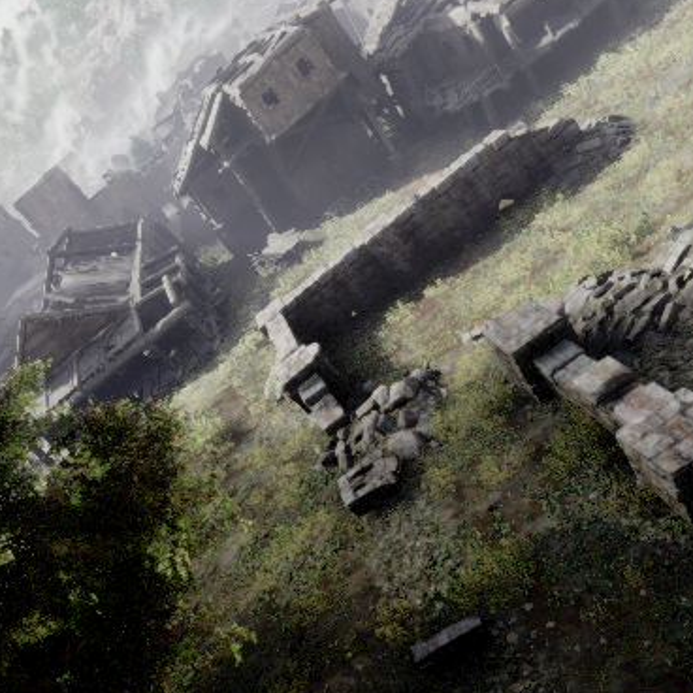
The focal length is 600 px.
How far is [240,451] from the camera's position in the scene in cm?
2049

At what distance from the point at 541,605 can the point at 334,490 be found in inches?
262

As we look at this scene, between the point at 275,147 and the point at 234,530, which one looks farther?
the point at 275,147

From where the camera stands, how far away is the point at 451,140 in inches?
1369

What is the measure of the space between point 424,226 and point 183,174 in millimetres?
19444

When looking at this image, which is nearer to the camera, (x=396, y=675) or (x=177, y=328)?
(x=396, y=675)

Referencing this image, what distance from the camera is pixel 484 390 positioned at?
16227 mm

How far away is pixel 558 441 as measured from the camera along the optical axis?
1287 cm

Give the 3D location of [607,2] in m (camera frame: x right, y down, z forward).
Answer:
(11.58, -15.54, 31.53)

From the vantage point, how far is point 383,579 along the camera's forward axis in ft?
41.1

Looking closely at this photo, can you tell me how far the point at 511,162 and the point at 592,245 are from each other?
6.60 meters

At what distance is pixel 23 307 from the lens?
58482mm

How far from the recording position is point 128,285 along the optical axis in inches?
1317

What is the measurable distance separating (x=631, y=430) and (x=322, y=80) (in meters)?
28.1

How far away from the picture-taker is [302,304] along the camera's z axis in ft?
75.8

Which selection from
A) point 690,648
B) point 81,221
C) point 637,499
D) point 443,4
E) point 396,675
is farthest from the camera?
point 81,221

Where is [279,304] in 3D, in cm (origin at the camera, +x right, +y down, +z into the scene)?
(-267, -158, 2319)

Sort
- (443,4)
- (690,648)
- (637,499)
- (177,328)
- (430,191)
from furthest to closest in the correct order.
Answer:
(443,4)
(177,328)
(430,191)
(637,499)
(690,648)

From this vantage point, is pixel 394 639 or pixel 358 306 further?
pixel 358 306

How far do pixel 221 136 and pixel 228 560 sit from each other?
32519 millimetres

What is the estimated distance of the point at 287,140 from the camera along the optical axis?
35902 millimetres

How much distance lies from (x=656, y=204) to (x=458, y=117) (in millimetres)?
20934

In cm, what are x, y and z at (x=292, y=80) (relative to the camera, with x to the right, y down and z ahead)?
(-304, -1372, 3289)
